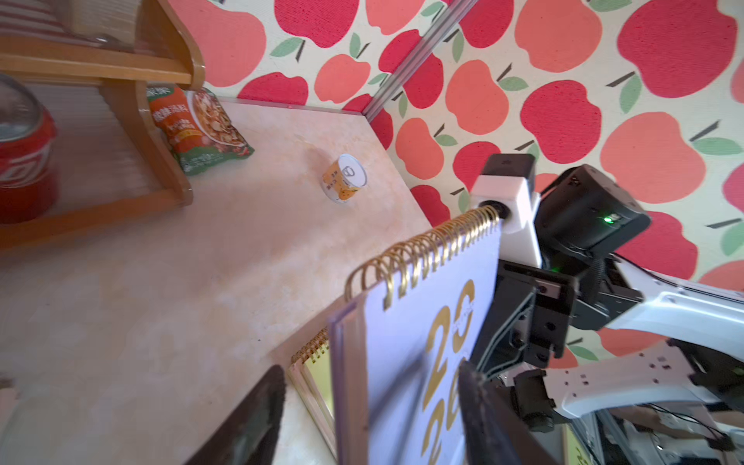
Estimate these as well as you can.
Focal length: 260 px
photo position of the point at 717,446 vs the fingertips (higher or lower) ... lower
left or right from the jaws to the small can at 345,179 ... left
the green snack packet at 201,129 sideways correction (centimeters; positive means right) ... -23.4
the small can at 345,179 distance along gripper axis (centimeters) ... 41.8
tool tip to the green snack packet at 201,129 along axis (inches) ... 12.8
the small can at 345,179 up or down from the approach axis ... down
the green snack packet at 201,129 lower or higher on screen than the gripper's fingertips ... higher
